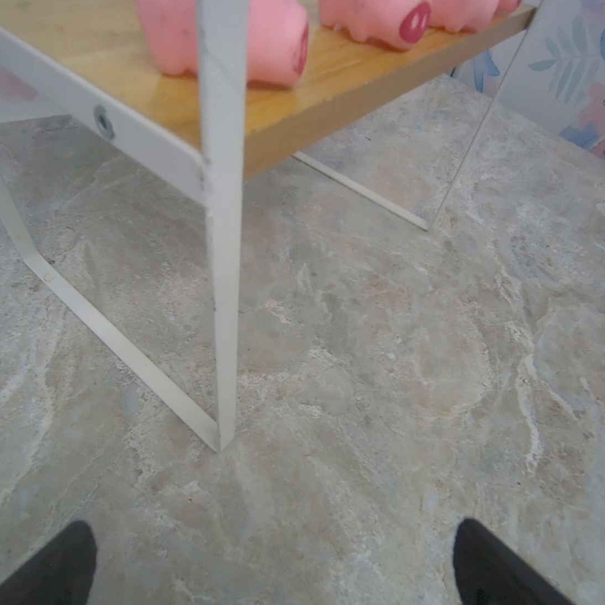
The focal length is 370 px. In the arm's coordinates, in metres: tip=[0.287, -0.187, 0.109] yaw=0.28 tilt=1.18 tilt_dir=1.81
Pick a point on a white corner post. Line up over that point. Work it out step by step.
White corner post: pixel (218, 134)
Going straight down, the gripper lands at: (251, 598)
Error right in the picture ~ -0.017 m
Error up in the picture ~ 0.056 m
Picture right, in the arm's axes = (cos(yaw), sin(yaw)) = (cos(0.28), sin(0.28)) = (0.961, 0.276)
Picture up, in the arm's axes = (-sin(yaw), cos(yaw)) = (-0.276, 0.961)
Move = error right * picture right + error up * picture up = -0.017 * (0.961, 0.276) + 0.056 * (-0.276, 0.961) = (-0.032, 0.049) m
Target = tip + move = (0.287, -0.187) + (-0.032, 0.049) = (0.255, -0.138) m
Distance to move = sqrt((-0.032)**2 + 0.049**2) = 0.059 m
Lined up before moving (within 0.02 m)? 0.059 >= 0.02, so no
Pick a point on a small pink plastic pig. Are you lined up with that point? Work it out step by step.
Small pink plastic pig: pixel (383, 14)
Going straight down, the gripper lands at: (251, 598)
Error right in the picture ~ 0.034 m
Error up in the picture ~ 0.144 m
Picture right, in the arm's axes = (cos(yaw), sin(yaw)) = (cos(0.28), sin(0.28)) = (0.961, 0.276)
Picture up, in the arm's axes = (-sin(yaw), cos(yaw)) = (-0.276, 0.961)
Move = error right * picture right + error up * picture up = 0.034 * (0.961, 0.276) + 0.144 * (-0.276, 0.961) = (-0.007, 0.148) m
Target = tip + move = (0.287, -0.187) + (-0.007, 0.148) = (0.280, -0.039) m
Distance to move = sqrt((-0.007)**2 + 0.148**2) = 0.148 m
Lined up (within 0.02 m)? 0.148 >= 0.02, so no
